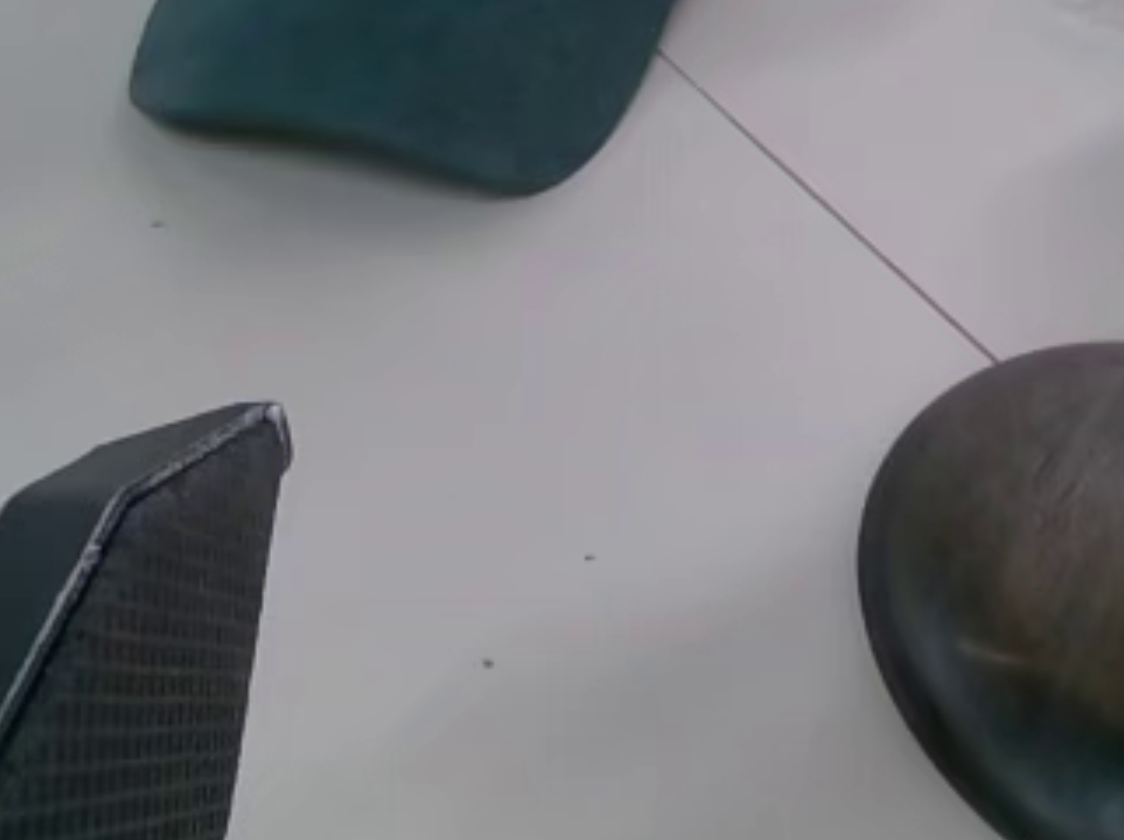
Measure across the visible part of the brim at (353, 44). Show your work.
Physical span ≈ 14.9 cm
Opposite edges: (150, 11), (634, 91)
Span in the image = √((634 − 150)² + (91 − 11)²) = 491 px
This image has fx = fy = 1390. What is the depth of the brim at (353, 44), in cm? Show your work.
Distance from the camera = focal length × physical span / span in the image = 1390 × 14.9 / 491 = 42.2 cm
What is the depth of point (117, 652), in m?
0.071
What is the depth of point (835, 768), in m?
0.290
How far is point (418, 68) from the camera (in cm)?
40.6
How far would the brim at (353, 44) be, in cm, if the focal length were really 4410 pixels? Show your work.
Distance from the camera = focal length × physical span / span in the image = 4410 × 14.9 / 491 = 133.8 cm
